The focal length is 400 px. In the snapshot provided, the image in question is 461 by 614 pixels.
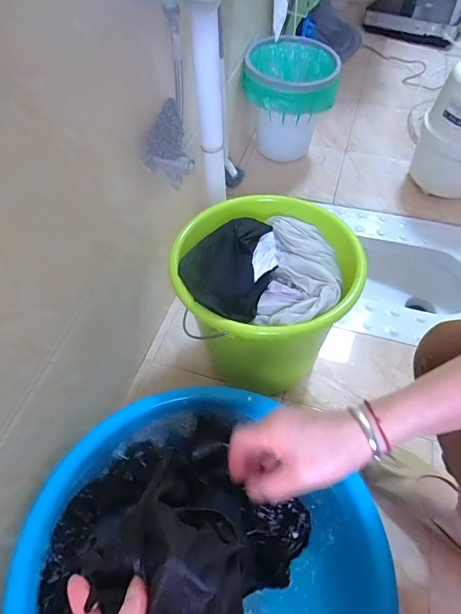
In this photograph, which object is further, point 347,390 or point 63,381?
point 347,390

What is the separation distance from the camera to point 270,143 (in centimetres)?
124.4

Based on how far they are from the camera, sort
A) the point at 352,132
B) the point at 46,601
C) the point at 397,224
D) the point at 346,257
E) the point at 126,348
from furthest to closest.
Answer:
the point at 352,132 > the point at 397,224 > the point at 126,348 > the point at 346,257 > the point at 46,601

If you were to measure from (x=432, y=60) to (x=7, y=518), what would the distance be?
1.911 m

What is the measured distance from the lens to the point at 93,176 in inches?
22.65

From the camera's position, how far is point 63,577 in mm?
540

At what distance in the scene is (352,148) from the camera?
1.292 m

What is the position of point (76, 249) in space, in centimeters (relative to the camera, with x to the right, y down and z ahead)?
(-22.5, -8.4, 57.9)

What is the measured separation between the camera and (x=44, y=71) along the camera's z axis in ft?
1.502

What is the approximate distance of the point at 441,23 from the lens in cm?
161.0

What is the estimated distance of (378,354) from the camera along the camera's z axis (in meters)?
0.891

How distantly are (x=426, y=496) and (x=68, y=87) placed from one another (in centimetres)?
81.1

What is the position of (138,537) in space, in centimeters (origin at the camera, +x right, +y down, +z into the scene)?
(-6.1, 15.3, 26.3)

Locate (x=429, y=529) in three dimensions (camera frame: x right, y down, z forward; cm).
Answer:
(33.4, 37.5, 66.8)

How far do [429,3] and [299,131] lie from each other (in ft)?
4.078

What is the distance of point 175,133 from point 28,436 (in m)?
0.542

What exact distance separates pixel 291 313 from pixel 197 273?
0.158 m

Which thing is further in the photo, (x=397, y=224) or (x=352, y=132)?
(x=352, y=132)

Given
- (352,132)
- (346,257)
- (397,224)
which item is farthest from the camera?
(352,132)

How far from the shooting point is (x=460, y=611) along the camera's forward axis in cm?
61.6

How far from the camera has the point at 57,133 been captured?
49.2cm

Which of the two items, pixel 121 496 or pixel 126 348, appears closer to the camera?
pixel 121 496

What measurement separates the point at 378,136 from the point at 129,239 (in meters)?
1.001
